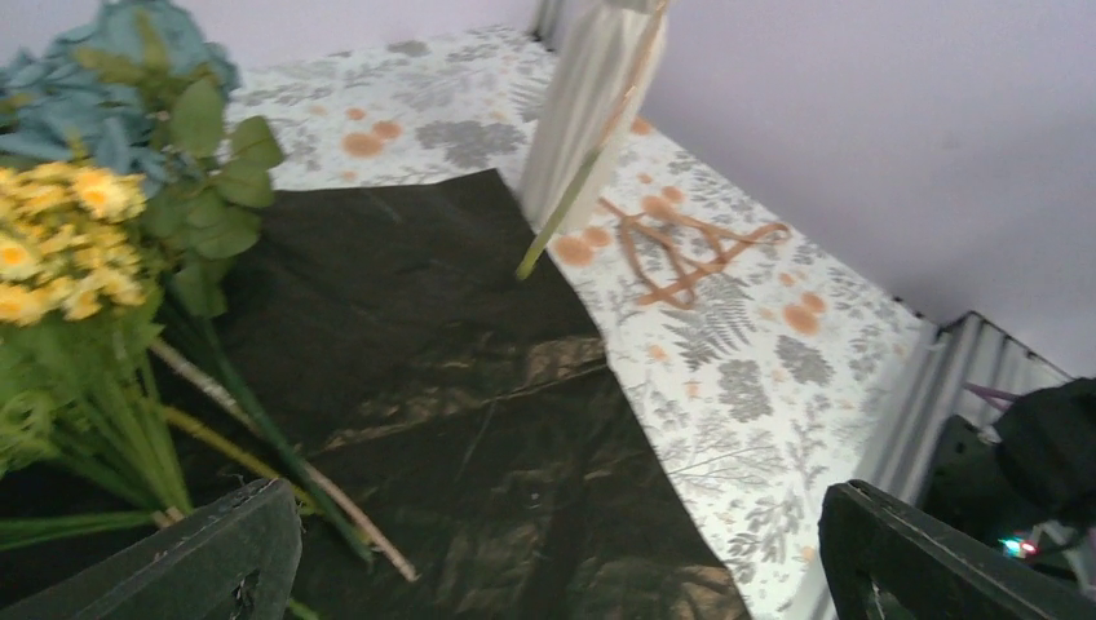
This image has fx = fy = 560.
To slide the vase until it touches the green leaf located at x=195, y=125, which way, left or right, must the vase be pushed as seen in the image?
left
Which way would a fan aimed from the green leaf at the vase push the air, right or left as seen by the camera?
right
